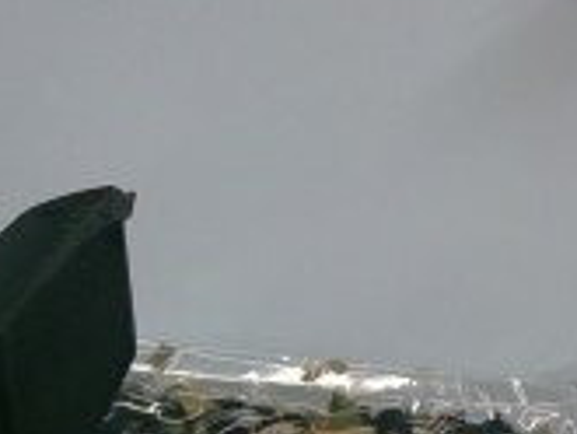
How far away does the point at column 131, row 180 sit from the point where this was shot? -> About 11.2 in
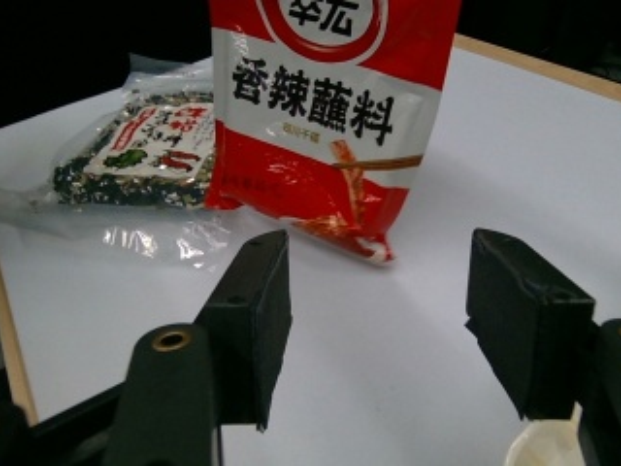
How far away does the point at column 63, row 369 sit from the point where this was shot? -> About 9.8 in
